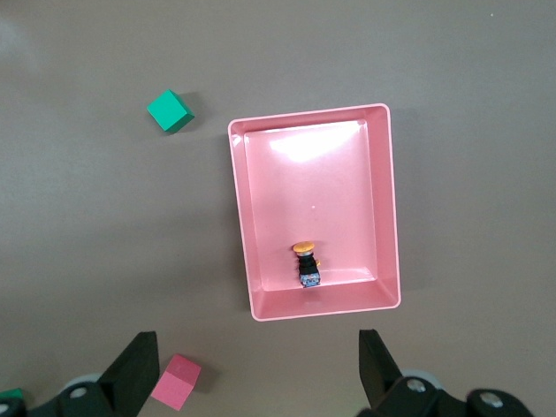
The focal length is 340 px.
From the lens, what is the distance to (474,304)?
64.3 cm

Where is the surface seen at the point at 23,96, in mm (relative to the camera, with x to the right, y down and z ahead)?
(-454, -199, 610)

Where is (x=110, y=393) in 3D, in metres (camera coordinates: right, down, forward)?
(-0.055, 0.061, 0.111)

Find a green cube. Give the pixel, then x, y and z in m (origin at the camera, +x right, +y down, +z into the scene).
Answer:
[171, 112], at (-0.175, -0.157, 0.562)

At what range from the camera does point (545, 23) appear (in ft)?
1.860

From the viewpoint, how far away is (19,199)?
63.8 centimetres

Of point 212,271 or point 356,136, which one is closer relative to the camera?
point 356,136

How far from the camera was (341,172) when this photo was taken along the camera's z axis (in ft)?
2.011

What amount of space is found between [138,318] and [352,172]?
19.55 inches

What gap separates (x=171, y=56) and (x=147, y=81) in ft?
0.205

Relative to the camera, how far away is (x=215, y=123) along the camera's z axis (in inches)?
23.95

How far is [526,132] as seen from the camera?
594 mm

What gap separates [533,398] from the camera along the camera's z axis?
2.197ft

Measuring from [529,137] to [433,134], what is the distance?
17.0 centimetres

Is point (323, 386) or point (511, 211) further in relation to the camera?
point (323, 386)

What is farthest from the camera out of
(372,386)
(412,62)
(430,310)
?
(430,310)

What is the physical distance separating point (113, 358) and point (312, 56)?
2.264ft

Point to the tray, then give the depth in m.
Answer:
[385, 201], 0.557 m

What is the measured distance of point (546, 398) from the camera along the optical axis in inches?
26.34
